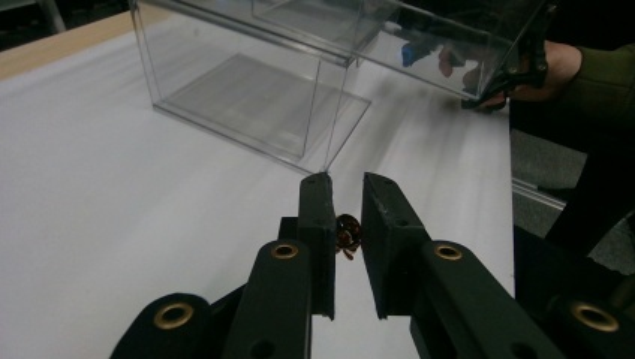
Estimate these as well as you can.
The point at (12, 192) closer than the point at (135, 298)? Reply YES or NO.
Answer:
NO.
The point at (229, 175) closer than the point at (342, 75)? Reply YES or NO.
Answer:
NO.
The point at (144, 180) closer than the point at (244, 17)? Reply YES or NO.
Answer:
NO.
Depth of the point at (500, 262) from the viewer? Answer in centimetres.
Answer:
26.4 cm.
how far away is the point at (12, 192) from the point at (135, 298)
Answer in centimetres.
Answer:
13.4 cm.
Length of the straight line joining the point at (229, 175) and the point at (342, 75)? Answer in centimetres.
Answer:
12.9 cm.
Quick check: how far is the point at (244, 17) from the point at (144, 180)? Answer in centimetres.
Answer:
15.1 cm.
